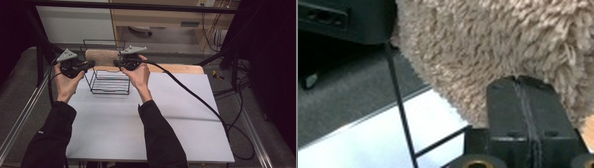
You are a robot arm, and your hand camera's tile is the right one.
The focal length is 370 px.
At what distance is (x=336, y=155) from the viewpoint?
0.429 meters

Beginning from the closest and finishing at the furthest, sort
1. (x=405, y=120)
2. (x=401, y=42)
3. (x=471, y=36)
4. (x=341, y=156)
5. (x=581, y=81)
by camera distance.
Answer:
(x=581, y=81)
(x=471, y=36)
(x=401, y=42)
(x=405, y=120)
(x=341, y=156)

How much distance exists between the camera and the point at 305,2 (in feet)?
0.513

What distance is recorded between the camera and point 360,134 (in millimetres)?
448

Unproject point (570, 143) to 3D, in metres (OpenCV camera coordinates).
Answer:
(0.026, 0.012, 0.075)

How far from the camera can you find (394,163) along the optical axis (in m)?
0.408

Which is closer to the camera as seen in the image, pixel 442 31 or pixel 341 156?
pixel 442 31

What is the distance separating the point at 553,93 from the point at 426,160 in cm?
32.1

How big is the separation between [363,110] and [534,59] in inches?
55.43

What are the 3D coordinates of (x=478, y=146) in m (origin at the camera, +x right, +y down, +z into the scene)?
(0.008, 0.015, 0.088)

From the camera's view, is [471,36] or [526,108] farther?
[471,36]

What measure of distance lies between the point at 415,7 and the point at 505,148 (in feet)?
0.300

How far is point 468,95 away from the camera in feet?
0.445

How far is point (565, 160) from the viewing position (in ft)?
0.248

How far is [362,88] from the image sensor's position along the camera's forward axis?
1.561m

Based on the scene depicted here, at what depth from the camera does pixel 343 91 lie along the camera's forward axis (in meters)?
1.549

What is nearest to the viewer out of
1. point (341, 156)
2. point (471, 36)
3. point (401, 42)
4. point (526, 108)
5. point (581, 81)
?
point (526, 108)

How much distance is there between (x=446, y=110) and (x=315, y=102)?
1.164 meters

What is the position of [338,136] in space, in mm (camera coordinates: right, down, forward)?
(-124, 61, 451)

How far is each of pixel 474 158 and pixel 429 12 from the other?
0.286ft

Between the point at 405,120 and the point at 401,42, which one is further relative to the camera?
the point at 405,120

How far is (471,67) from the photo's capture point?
13.7 centimetres
